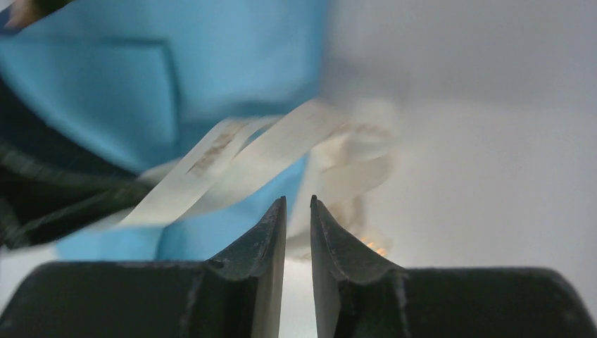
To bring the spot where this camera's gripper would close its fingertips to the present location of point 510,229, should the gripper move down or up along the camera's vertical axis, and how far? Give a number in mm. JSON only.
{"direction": "down", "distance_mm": 26}

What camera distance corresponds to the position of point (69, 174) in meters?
0.157

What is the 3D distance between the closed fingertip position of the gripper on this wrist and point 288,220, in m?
0.109

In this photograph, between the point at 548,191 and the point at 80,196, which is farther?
the point at 548,191

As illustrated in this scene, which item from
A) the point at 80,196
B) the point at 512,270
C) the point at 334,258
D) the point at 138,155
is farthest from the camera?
the point at 138,155

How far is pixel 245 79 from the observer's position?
8.76 inches

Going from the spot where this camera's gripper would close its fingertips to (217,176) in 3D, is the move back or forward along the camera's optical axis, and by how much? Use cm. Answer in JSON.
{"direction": "forward", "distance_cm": 4.7}

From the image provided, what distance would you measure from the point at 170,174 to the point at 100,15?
0.121 metres

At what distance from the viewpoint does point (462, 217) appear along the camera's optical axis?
0.725 ft

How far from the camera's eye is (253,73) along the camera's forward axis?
221mm

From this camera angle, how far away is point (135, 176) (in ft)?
0.648

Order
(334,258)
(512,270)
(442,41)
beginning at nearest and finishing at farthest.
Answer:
(512,270)
(334,258)
(442,41)

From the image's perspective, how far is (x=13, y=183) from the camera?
15.3 centimetres

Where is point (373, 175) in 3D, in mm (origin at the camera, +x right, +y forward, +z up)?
(55, 231, -5)

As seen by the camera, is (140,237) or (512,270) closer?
(512,270)

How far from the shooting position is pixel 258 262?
0.075 meters

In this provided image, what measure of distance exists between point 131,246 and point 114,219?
82 mm

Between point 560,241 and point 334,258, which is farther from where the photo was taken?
point 560,241

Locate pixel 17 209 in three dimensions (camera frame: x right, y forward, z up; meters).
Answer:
(-0.150, 0.158, -0.021)

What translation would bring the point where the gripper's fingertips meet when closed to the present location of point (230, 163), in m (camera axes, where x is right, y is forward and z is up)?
(-0.044, 0.047, 0.020)

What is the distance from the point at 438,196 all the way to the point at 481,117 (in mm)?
62

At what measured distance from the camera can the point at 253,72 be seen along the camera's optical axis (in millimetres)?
221

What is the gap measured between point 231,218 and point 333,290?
0.729ft

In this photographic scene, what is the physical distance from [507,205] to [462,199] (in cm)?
3.0

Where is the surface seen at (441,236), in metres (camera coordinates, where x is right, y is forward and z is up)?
(0.106, 0.227, -0.050)

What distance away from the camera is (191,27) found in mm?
206

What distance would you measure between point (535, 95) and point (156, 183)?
25.7 centimetres
